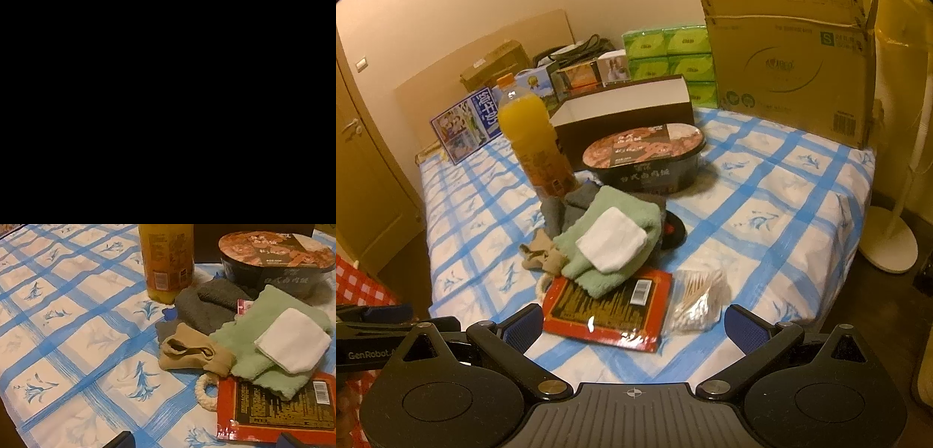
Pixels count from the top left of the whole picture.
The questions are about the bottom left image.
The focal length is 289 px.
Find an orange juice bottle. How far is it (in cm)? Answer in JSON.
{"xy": [165, 227], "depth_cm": 37.5}
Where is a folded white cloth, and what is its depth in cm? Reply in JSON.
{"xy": [293, 343], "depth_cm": 33.9}
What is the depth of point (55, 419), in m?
0.323
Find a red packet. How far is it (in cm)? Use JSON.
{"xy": [285, 409], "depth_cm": 32.6}
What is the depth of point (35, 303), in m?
0.473
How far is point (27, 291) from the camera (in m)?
0.499
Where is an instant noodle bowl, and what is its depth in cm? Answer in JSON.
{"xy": [276, 257], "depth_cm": 42.2}
